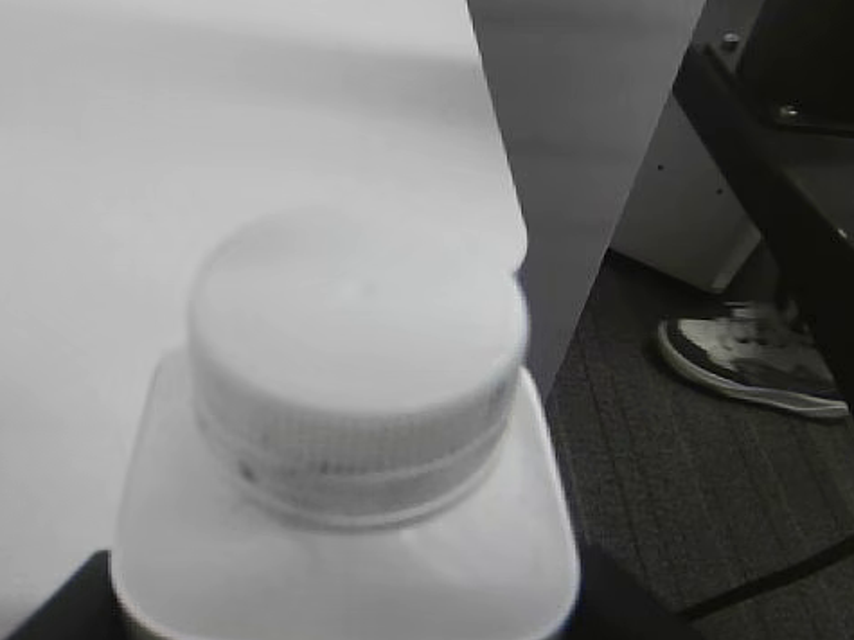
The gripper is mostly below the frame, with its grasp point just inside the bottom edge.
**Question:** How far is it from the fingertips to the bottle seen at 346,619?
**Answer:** Approx. 23 mm

